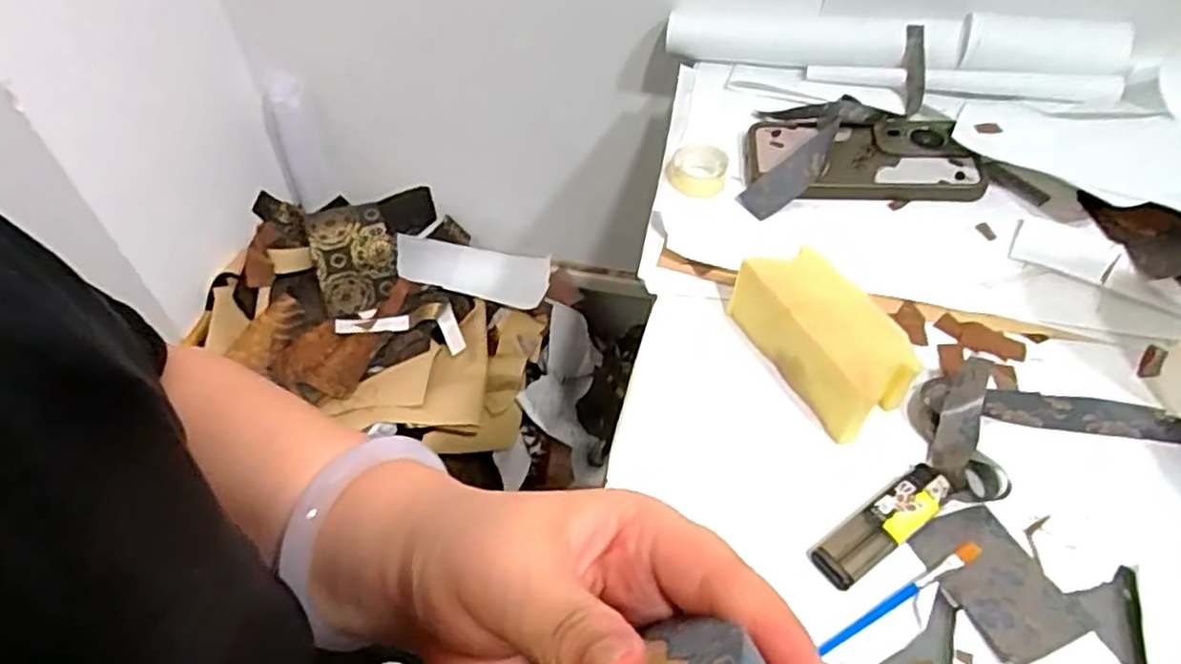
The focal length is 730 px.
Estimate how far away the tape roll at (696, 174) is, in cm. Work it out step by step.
Edges: (664, 170), (727, 170)
Actual size ≈ 4.5 cm
Apparent size = 727 - 664 = 63 px
Depth = focal length × actual size / apparent size = 730 × 4.5 / 63 = 52.1 cm
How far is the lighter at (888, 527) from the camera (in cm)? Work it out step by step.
Edges: (822, 575), (944, 474)
Actual size ≈ 7.7 cm
Apparent size = √((944 - 822)² + (575 - 474)²) = 158 px
Depth = focal length × actual size / apparent size = 730 × 7.7 / 158 = 35.6 cm
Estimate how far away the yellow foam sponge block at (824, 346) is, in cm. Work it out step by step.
Edges: (758, 256), (887, 409)
Actual size ≈ 11.3 cm
Apparent size = √((887 - 758)² + (409 - 256)²) = 200 px
Depth = focal length × actual size / apparent size = 730 × 11.3 / 200 = 41.2 cm
